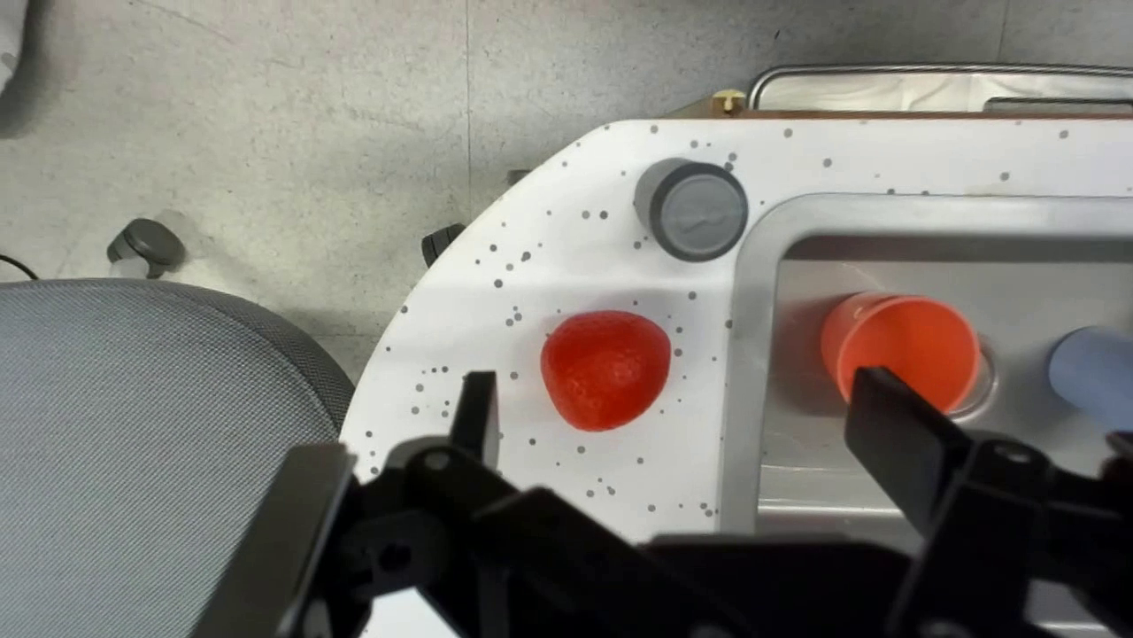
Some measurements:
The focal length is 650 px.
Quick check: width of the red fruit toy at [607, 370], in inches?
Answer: About 1.7 inches across.
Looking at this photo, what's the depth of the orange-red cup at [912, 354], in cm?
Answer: Its depth is about 29.0 centimetres.
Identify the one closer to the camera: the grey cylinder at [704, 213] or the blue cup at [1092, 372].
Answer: The nearer one is the grey cylinder.
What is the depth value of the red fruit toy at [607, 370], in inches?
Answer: Looks like 8.3 inches.
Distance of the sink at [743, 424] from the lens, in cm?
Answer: Around 24.5 centimetres.
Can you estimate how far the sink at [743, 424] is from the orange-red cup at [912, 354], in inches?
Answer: 4.0 inches
